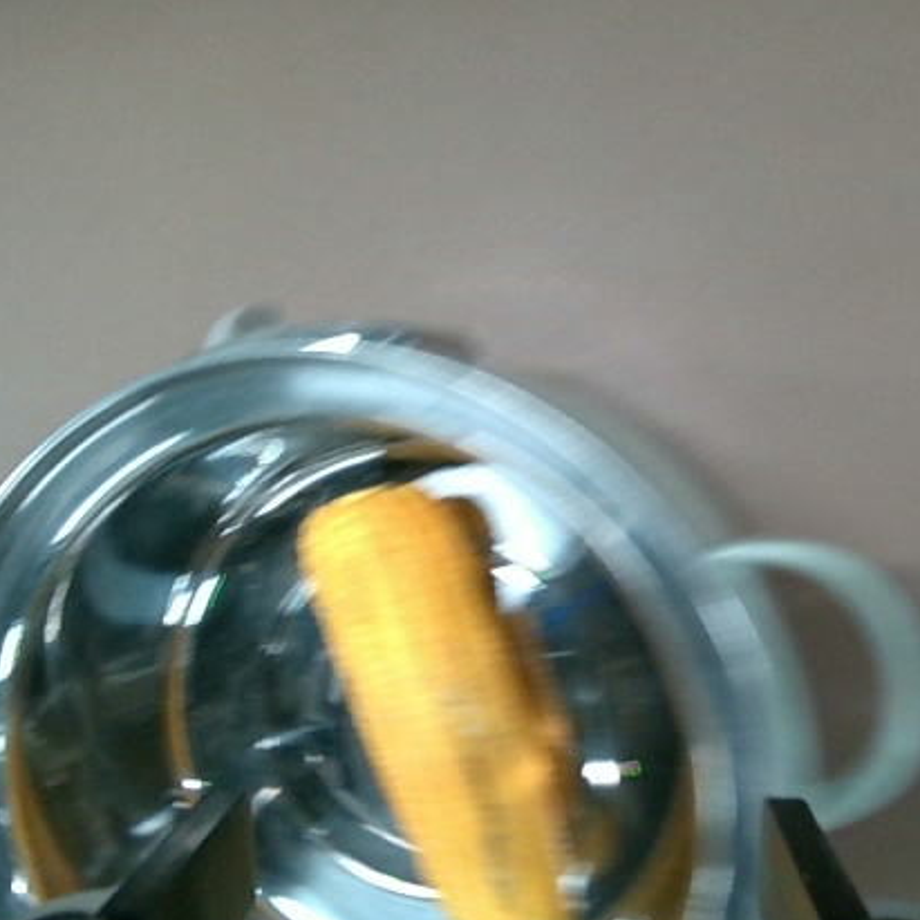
What's the tool-frame vertical offset between the gripper's line and the pot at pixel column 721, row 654?
Up: 0.021 meters.
Operator check: the corn left or right of TCP?
Left.
So is the pot left of the fingers, or right of them?
Right.
Along the viewing direction, how far away is the corn?
0.243 meters.
